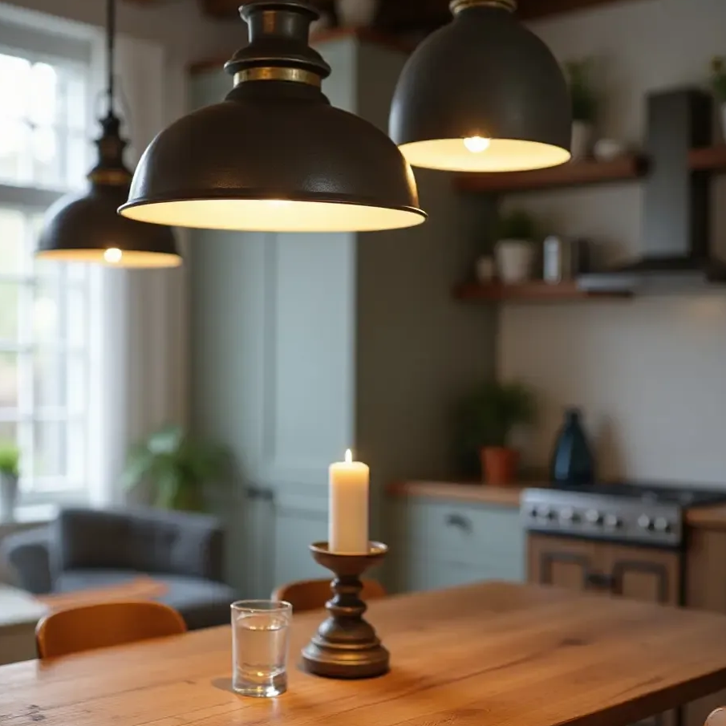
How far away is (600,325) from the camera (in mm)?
4870

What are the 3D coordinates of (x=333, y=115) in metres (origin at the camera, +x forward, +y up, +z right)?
(1.57, 0.34, -0.04)

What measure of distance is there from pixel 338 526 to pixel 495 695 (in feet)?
1.25

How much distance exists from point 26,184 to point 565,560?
8.49 ft

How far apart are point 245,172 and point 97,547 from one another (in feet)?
10.4

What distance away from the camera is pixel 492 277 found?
195 inches

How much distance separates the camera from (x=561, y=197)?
499 centimetres

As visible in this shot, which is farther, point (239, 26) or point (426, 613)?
point (239, 26)

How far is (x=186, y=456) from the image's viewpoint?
189 inches

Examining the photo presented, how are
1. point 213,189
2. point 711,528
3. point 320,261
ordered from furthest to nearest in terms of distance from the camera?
point 320,261
point 711,528
point 213,189

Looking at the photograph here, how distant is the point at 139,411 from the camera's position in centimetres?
496

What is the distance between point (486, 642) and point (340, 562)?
429 mm

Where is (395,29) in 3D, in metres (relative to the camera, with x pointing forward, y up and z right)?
(5.30, 1.52, 0.15)

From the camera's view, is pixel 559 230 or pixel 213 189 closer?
pixel 213 189

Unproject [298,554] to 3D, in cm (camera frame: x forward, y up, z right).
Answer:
(472, -78, -26)

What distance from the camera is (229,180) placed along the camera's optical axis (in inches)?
58.4

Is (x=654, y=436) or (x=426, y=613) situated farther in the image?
(x=654, y=436)

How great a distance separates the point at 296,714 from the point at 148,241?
118cm

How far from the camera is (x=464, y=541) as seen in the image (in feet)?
14.6

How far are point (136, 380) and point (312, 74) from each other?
344 cm

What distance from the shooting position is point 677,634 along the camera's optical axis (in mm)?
2319

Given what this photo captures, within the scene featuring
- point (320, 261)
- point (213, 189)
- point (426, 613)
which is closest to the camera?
point (213, 189)

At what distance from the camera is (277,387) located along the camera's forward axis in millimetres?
4837
